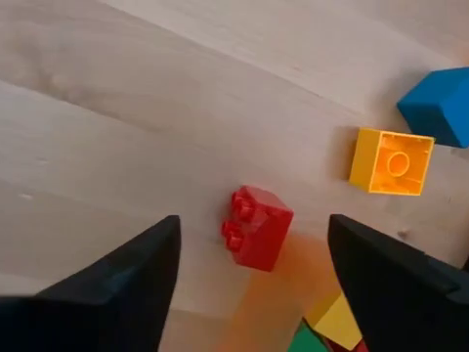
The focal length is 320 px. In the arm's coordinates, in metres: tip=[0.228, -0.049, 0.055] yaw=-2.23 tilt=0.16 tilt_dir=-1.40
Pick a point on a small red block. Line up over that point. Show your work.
Small red block: at (255, 227)
Going straight down, the gripper lands at: (239, 182)
Error right in the picture ≈ 0.005 m
Error up in the picture ≈ -0.014 m
Picture right, in the arm's axes = (cos(yaw), sin(yaw)) = (cos(-2.23), sin(-2.23)) = (-0.612, -0.790)
Picture up, in the arm's axes = (-sin(yaw), cos(yaw)) = (0.790, -0.612)
Move = error right · picture right + error up · picture up = 0.005 · (-0.612, -0.790) + (-0.014) · (0.790, -0.612) = (-0.014, 0.005) m
Goal = tip + move = (0.228, -0.049) + (-0.014, 0.005) = (0.214, -0.044) m
Distance to move = √((-0.014)² + 0.005²) = 0.015 m
Already lined up (within 0.02 m)? 0.015 < 0.02, so yes
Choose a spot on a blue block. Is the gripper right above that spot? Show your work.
Blue block: at (451, 103)
Going straight down, the gripper lands at: (239, 182)
Error right in the picture ≈ 0.102 m
Error up in the picture ≈ 0.043 m
Picture right, in the arm's axes = (cos(yaw), sin(yaw)) = (cos(-2.23), sin(-2.23)) = (-0.612, -0.790)
Picture up, in the arm's axes = (-sin(yaw), cos(yaw)) = (0.790, -0.612)
Move = error right · picture right + error up · picture up = 0.102 · (-0.612, -0.790) + 0.043 · (0.790, -0.612) = (-0.028, -0.107) m
Goal = tip + move = (0.228, -0.049) + (-0.028, -0.107) = (0.200, -0.156) m
Distance to move = √((-0.028)² + (-0.107)²) = 0.111 m
Lined up (within 0.02 m)? 0.111 ≥ 0.02, so no
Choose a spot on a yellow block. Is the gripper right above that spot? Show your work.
Yellow block: at (392, 160)
Going straight down, the gripper lands at: (239, 182)
Error right in the picture ≈ 0.079 m
Error up in the picture ≈ 0.013 m
Picture right, in the arm's axes = (cos(yaw), sin(yaw)) = (cos(-2.23), sin(-2.23)) = (-0.612, -0.790)
Picture up, in the arm's axes = (-sin(yaw), cos(yaw)) = (0.790, -0.612)
Move = error right · picture right + error up · picture up = 0.079 · (-0.612, -0.790) + 0.013 · (0.790, -0.612) = (-0.038, -0.070) m
Goal = tip + move = (0.228, -0.049) + (-0.038, -0.070) = (0.190, -0.119) m
Distance to move = √((-0.038)² + (-0.070)²) = 0.080 m
Lined up (within 0.02 m)? 0.080 ≥ 0.02, so no
